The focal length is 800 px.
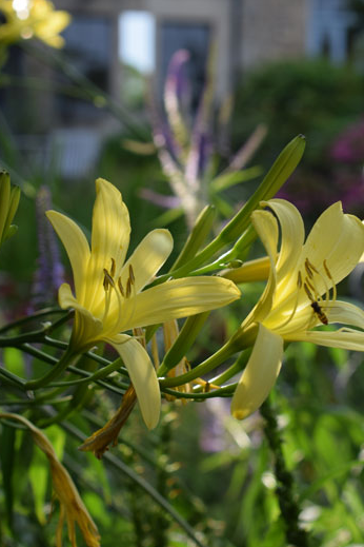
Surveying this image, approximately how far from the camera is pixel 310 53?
9213 millimetres

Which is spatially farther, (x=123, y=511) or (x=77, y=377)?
(x=123, y=511)

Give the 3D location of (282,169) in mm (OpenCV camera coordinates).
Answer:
(36, -38, 288)

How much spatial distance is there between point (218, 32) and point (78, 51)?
1596mm

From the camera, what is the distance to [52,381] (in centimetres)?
27

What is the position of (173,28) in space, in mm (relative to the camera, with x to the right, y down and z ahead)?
(-102, -2785, 9090)

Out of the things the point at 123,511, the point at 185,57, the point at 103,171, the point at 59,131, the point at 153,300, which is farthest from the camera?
the point at 59,131

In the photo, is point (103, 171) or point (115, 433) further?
point (103, 171)

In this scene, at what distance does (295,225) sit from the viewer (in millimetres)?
280

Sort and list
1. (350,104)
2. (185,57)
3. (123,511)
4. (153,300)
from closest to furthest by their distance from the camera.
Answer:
(153,300) → (123,511) → (185,57) → (350,104)

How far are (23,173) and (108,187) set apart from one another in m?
0.68

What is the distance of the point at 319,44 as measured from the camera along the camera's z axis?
30.4ft

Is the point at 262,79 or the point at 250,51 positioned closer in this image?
the point at 262,79

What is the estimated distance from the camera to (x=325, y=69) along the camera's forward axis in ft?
24.0

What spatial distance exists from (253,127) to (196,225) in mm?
5893

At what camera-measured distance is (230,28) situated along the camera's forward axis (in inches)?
354

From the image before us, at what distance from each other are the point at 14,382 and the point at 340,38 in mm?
9594

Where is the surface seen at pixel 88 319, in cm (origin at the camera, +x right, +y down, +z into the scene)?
(-3, 1, 25)

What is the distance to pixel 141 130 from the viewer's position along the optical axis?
34.6 inches

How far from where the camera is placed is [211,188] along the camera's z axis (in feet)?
2.70

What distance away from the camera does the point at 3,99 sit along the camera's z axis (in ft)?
28.0

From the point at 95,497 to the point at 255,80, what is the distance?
23.5ft

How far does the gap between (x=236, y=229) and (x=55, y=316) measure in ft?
1.30
